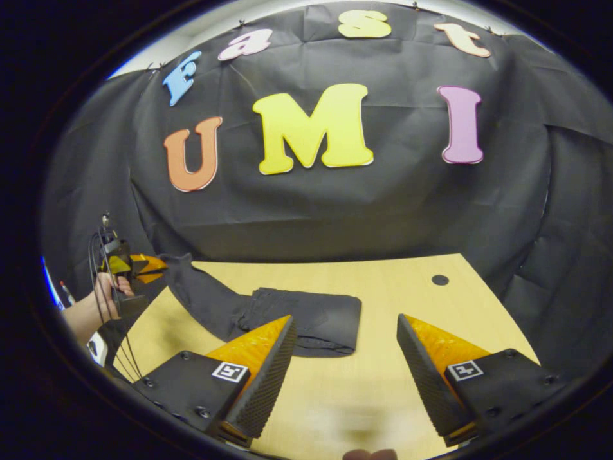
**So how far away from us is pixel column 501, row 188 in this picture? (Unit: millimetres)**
471 mm

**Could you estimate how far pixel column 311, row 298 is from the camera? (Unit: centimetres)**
51.9 cm

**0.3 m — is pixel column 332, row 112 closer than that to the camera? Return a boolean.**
false

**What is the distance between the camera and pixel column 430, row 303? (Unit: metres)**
0.443 m

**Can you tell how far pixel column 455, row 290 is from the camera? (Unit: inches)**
18.0 in

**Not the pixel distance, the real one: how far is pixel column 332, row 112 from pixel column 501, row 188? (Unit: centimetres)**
65.0 cm

